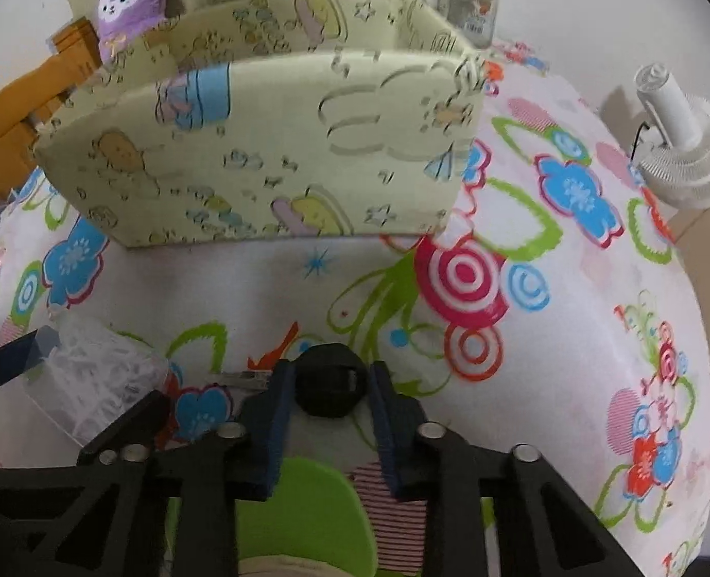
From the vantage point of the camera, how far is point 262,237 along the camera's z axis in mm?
155

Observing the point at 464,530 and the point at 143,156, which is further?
the point at 143,156

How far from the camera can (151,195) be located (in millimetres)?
118

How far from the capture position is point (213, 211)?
133 mm

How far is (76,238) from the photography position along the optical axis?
17.3cm

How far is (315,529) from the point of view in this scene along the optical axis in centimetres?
9.7

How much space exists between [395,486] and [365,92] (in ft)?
0.359

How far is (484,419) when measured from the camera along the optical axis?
12.4 cm

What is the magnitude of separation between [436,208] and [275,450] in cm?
11.5

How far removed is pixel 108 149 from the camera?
0.286 ft

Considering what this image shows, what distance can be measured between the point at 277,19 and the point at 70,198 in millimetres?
178

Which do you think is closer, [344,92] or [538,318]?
[344,92]

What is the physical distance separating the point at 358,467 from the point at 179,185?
0.141 meters

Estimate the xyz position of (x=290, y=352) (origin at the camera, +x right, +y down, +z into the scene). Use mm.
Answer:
(-29, 29, 138)

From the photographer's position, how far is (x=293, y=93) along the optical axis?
0.083 m

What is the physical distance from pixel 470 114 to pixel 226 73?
0.264 feet

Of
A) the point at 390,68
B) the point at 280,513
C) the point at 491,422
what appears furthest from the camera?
the point at 491,422

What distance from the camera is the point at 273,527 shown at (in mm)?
97

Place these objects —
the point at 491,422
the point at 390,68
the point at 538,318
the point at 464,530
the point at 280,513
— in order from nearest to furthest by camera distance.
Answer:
the point at 464,530 → the point at 390,68 → the point at 280,513 → the point at 491,422 → the point at 538,318

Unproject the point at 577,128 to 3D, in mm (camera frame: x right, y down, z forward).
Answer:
(223, -155, 225)

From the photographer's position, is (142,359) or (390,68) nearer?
(390,68)

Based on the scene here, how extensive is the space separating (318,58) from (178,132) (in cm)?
5.5

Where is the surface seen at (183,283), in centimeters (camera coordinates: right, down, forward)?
(-9.3, -0.3, 15.4)
